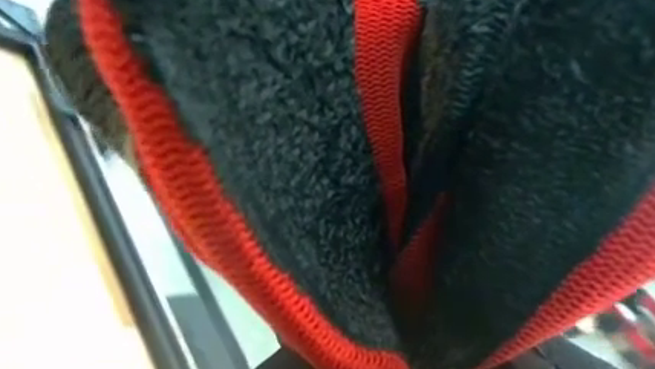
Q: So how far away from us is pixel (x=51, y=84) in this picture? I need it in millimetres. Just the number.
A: 566
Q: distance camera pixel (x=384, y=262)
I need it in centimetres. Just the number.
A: 7.3
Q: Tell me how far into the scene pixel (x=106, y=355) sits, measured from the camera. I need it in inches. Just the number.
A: 15.7
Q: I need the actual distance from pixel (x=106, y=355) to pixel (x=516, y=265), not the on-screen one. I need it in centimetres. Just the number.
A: 41.4
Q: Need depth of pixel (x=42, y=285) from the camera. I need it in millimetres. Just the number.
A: 405
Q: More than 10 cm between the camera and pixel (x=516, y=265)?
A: No
